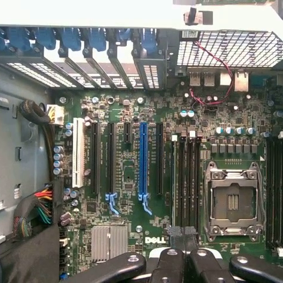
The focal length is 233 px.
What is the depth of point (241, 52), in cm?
23.0
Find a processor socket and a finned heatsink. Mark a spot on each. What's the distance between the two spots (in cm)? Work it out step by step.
Processor socket: pixel (233, 201), depth ≈ 30.2 cm
Finned heatsink: pixel (110, 241), depth ≈ 29.3 cm
Difference across the image ≈ 16.7 cm
Depth difference = 30.2 - 29.3 = 0.9 cm
Distance = √(difference across the image² + depth difference²) = √(16.7² + 0.9²) = 16.7 cm
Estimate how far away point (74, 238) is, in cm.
29.8
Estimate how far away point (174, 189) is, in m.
0.295
